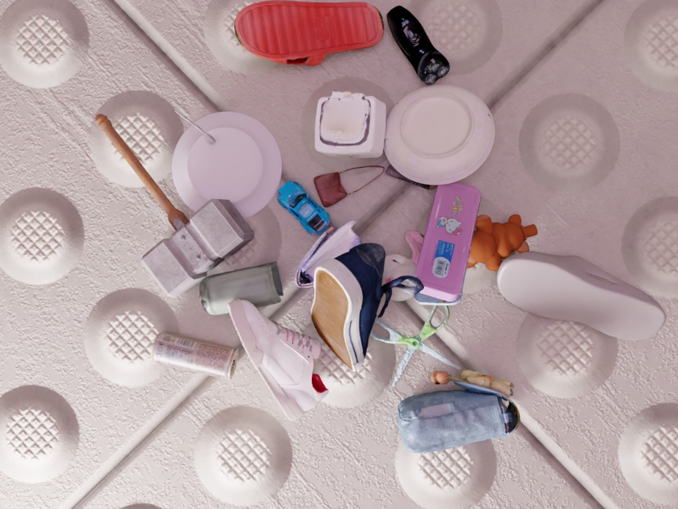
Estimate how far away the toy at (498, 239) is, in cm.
110.2
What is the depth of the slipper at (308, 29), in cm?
111.7
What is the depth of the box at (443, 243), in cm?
104.8
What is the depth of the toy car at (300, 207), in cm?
112.5
